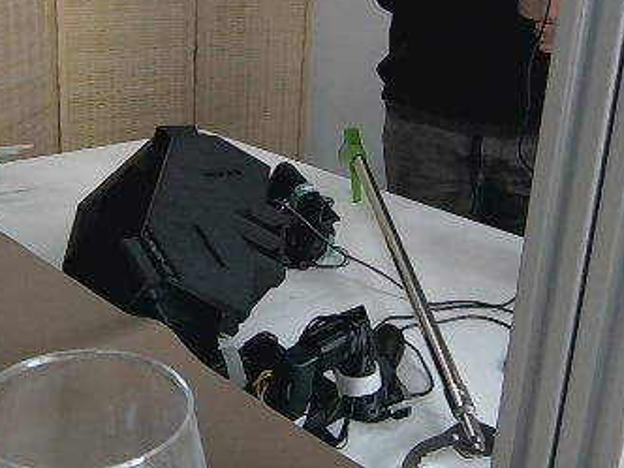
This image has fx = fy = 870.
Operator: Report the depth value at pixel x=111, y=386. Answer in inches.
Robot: The camera is 10.6 inches from pixel x=111, y=386.
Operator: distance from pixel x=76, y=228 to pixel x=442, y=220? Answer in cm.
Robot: My estimate is 64.9 centimeters.
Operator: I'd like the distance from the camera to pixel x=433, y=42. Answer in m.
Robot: I'd estimate 1.390 meters.
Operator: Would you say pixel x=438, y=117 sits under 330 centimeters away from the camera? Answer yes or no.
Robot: yes
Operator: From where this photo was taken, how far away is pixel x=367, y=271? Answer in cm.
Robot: Depth: 111.3 centimeters.
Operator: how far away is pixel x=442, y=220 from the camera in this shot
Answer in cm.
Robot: I'd say 131.3 centimeters.
